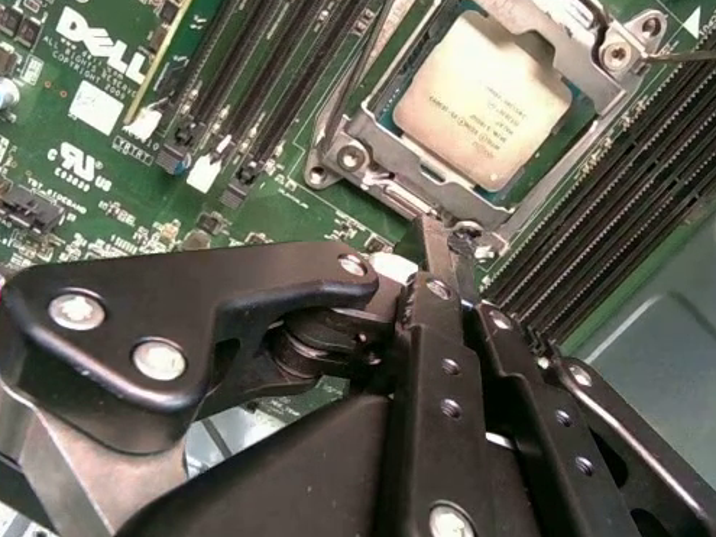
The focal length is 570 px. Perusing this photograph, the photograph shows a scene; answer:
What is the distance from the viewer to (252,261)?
0.328 feet

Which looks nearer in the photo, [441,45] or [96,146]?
[441,45]

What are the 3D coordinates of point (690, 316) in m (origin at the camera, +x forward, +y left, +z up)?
(0.178, -0.108, -0.015)

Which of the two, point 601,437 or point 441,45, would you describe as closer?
point 601,437

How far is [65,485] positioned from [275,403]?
0.166 m

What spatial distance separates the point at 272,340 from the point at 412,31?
0.344 feet

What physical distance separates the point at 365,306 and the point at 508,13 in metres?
0.098

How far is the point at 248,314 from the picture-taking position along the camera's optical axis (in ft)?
0.300

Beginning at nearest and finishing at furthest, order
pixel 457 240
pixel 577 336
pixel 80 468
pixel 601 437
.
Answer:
pixel 80 468
pixel 601 437
pixel 457 240
pixel 577 336

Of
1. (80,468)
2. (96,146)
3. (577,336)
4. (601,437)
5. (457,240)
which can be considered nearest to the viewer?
(80,468)

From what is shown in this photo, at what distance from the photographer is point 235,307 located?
88 mm

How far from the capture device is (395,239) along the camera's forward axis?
0.197m

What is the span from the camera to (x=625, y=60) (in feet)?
0.535

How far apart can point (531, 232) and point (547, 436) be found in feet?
0.394

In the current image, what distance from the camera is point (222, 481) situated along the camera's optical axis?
0.063 m

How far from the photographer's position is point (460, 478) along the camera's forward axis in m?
0.069

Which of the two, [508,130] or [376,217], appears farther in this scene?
[376,217]

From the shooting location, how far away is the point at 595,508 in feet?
0.239

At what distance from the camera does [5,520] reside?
8.12 inches

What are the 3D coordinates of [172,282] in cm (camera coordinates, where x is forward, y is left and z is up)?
(8.5, 2.7, -0.2)

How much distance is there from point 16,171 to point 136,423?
0.156 meters

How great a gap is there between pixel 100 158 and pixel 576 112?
15.0 cm

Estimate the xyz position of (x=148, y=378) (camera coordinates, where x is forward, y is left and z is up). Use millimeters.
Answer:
(68, 24, -13)
